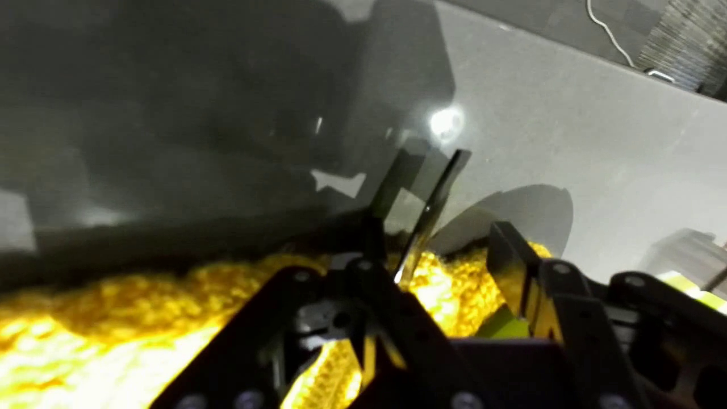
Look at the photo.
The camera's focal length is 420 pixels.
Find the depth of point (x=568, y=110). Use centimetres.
Around 20.5 cm

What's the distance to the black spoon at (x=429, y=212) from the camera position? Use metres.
Around 0.178 m

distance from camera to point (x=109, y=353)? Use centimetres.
Around 10.0 cm

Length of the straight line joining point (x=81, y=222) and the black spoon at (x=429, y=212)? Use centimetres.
Around 12.4 cm

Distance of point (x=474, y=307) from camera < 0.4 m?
Yep

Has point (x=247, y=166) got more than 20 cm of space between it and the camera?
Nope

